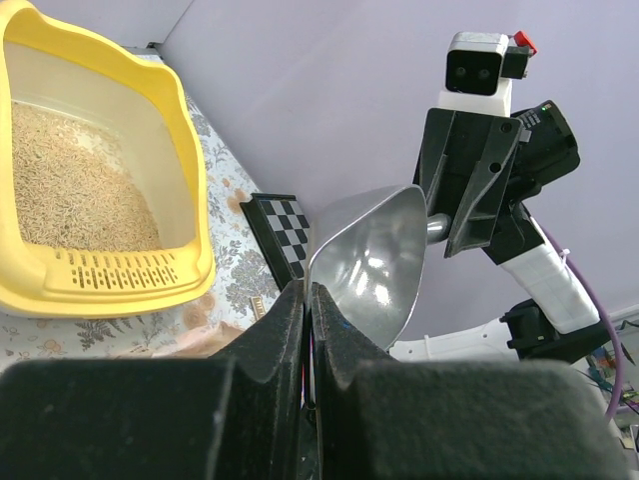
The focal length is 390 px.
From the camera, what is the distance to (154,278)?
450 millimetres

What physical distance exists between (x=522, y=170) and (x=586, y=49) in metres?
0.446

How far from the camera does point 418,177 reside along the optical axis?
1.085 ft

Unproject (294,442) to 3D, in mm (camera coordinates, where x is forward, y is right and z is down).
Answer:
(61, -3, 31)

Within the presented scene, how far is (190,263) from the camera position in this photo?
1.639 ft

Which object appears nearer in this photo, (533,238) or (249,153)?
(533,238)

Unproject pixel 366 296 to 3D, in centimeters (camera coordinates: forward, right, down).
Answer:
(20.9, 2.9, 2.8)

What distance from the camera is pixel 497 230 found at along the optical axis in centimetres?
40.9

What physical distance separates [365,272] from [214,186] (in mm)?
614

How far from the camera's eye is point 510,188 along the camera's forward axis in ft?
1.270

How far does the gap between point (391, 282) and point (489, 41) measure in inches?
8.26

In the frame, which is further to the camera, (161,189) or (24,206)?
(161,189)

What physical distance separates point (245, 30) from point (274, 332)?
0.860m

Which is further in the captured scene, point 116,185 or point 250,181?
point 250,181

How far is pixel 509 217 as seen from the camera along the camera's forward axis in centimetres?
39.8

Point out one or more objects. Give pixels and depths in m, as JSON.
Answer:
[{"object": "litter box", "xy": [190, 169], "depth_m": 0.559}]

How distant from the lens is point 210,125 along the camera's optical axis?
0.861 metres

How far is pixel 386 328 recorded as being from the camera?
0.672 ft
